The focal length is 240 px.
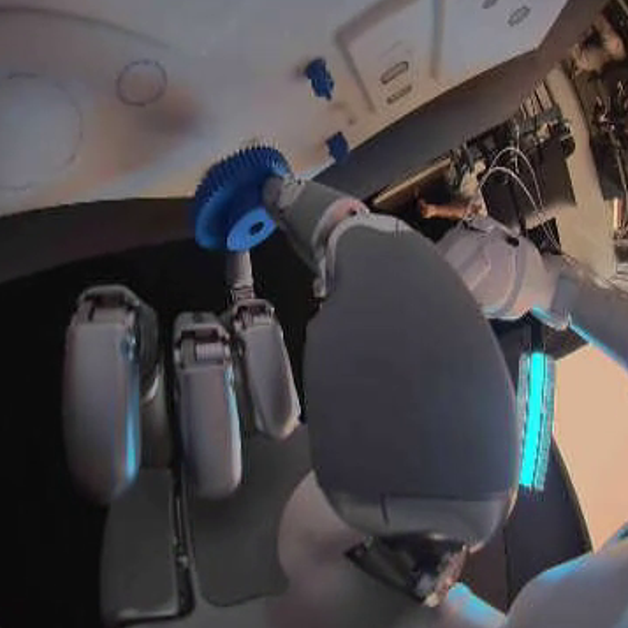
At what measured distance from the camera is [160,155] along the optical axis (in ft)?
0.389

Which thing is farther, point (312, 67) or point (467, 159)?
point (467, 159)

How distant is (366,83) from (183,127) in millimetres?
133

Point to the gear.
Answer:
[245, 196]

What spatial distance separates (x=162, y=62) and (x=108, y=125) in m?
0.039

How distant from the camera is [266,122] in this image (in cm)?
14.9

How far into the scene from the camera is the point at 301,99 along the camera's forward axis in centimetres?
14.2

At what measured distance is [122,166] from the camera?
4.07 inches

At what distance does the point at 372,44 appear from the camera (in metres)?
0.104

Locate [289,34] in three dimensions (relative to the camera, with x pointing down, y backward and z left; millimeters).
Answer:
(-111, -85, 11)

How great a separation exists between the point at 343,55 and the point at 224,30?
82 mm

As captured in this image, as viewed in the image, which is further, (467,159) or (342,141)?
(467,159)

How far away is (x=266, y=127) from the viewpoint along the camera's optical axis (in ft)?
0.508

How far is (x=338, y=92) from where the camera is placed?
15.0cm

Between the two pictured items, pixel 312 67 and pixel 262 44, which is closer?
pixel 262 44

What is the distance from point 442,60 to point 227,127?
18.3cm

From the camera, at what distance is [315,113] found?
16.7cm

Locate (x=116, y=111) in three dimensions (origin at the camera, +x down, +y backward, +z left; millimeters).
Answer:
(-74, -71, 92)
